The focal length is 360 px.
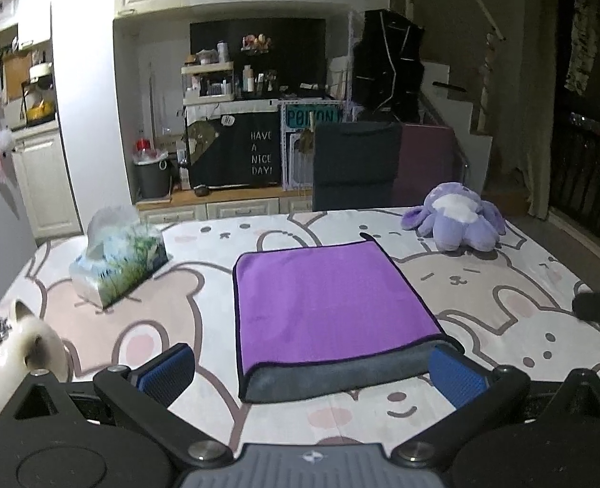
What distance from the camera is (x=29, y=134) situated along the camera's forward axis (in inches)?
72.00

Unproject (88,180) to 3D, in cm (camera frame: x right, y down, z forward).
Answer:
(-142.2, -44.5, 206.9)

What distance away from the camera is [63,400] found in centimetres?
7.1

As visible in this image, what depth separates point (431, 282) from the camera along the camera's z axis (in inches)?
23.81

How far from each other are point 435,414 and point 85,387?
1.287 ft

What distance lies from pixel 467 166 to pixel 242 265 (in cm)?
238.3

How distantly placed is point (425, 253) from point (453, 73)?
2042 mm

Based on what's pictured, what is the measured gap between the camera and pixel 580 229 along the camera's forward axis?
2.308m

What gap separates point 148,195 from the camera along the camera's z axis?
228.3cm

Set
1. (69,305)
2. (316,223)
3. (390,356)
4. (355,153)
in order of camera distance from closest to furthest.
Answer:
(390,356), (69,305), (316,223), (355,153)

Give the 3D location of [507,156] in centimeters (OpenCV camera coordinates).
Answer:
(194.4, -85.0, 288.0)

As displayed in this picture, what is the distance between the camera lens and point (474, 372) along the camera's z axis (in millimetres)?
103

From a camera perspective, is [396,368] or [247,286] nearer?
[396,368]

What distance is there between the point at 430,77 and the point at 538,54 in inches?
54.00

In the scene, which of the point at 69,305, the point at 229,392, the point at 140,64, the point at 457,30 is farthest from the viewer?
the point at 140,64

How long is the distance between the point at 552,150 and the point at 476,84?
113.6cm

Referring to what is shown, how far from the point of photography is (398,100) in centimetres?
211.3

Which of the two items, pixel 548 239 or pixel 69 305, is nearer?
pixel 69 305

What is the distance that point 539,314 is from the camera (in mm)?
512

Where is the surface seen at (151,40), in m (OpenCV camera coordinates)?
(-1.071, -1.472, 2.097)

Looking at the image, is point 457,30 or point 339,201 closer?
point 339,201

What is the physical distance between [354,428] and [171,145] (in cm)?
249.6

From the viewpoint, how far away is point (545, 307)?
52.6 centimetres
